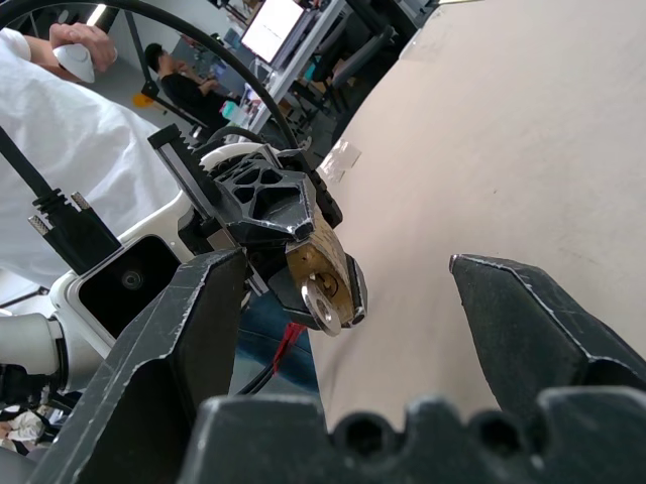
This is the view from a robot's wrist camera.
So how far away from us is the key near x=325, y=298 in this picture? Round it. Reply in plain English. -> Approximately 9 cm.
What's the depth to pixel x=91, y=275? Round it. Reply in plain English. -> Approximately 14 cm.
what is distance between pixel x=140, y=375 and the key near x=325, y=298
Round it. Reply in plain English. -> Straight line: 4 cm.
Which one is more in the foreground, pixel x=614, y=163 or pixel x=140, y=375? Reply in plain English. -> Pixel x=140, y=375 is the nearer one.
